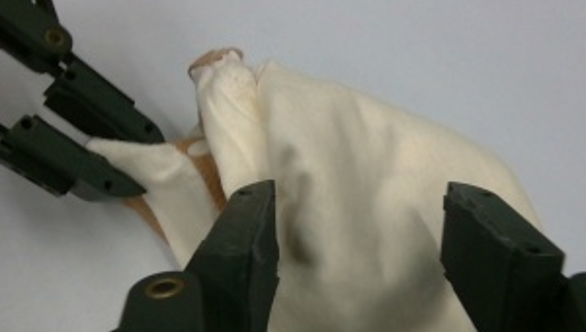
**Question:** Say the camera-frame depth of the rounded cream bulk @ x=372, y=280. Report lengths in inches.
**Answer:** Roughly 3.9 in from the viewpoint.

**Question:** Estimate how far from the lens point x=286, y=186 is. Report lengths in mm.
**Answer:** 102 mm.

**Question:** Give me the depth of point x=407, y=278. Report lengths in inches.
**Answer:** Point x=407, y=278 sits about 4.1 in away.

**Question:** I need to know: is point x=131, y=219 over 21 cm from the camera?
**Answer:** No

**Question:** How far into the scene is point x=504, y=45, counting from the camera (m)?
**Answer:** 0.206 m from the camera.

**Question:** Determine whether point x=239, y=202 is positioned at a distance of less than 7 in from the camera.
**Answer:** Yes

